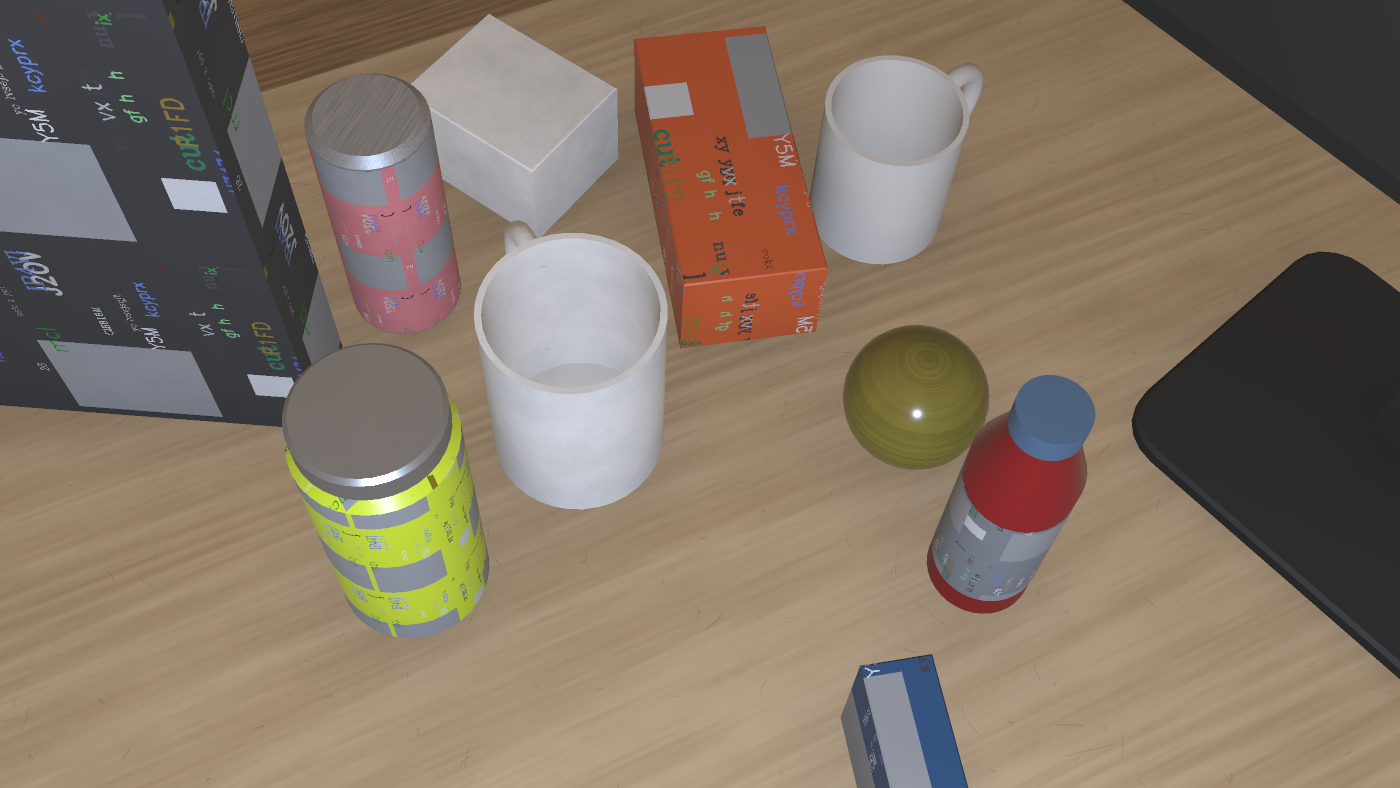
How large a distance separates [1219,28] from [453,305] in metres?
0.37

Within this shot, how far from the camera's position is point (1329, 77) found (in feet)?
1.96

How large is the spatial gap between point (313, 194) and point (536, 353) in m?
0.17

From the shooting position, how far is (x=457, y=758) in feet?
2.04

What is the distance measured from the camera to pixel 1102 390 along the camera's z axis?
0.72 m

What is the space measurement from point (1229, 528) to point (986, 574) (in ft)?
0.45

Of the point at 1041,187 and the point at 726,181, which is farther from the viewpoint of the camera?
the point at 1041,187

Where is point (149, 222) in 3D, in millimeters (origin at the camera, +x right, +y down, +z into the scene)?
(-209, -65, 561)

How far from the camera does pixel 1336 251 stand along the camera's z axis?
77.3cm

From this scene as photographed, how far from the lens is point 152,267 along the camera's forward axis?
0.59 metres

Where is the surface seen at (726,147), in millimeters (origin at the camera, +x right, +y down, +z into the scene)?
(13, -120, 722)

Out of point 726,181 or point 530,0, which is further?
point 530,0

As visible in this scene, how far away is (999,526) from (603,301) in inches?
8.03

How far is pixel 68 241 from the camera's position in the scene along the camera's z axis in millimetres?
576

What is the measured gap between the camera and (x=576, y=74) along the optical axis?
2.433 ft

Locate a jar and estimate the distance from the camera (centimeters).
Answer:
(388, 487), 52.6 centimeters

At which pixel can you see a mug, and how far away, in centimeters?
[573, 340], 69.9 centimeters

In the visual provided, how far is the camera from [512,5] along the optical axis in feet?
6.03
